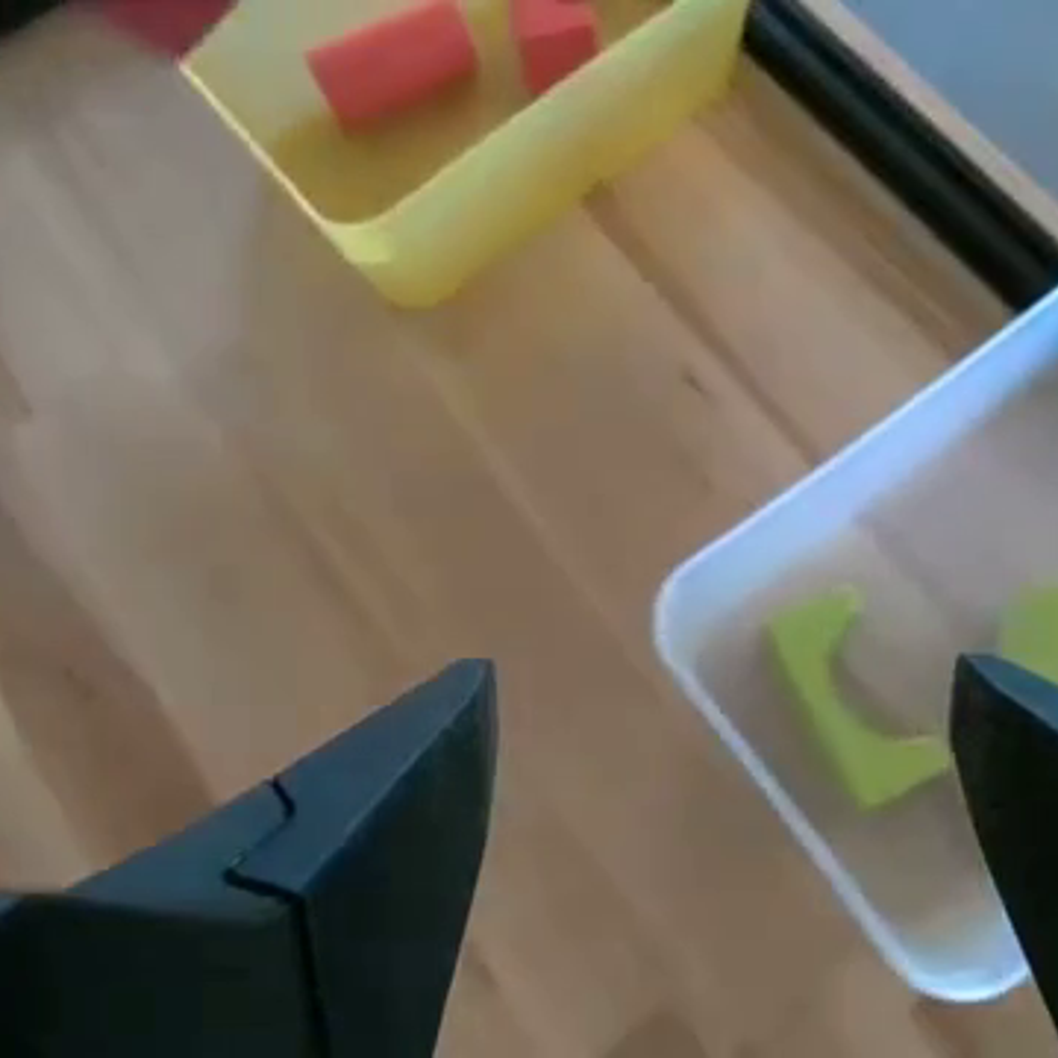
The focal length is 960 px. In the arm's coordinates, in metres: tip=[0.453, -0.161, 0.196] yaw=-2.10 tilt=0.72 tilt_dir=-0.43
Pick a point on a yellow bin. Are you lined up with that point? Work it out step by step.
Yellow bin: at (427, 192)
Where the gripper would land if it went straight down: (726, 814)
Gap right in the image ~ -0.091 m
Gap up in the image ~ 0.188 m
Image right, in the arm's axes = (cos(yaw), sin(yaw)) = (cos(-2.10), sin(-2.10)) = (-0.505, -0.863)
Image up, in the arm's axes = (-sin(yaw), cos(yaw)) = (0.863, -0.505)
Move = gap right * image right + gap up * image up = -0.091 * (-0.505, -0.863) + 0.188 * (0.863, -0.505) = (0.208, -0.016) m
Goal = tip + move = (0.453, -0.161) + (0.208, -0.016) = (0.661, -0.177) m
Length of the move = sqrt(0.208**2 + (-0.016)**2) = 0.209 m
Lined up (within 0.02 m)? 0.209 >= 0.02, so no
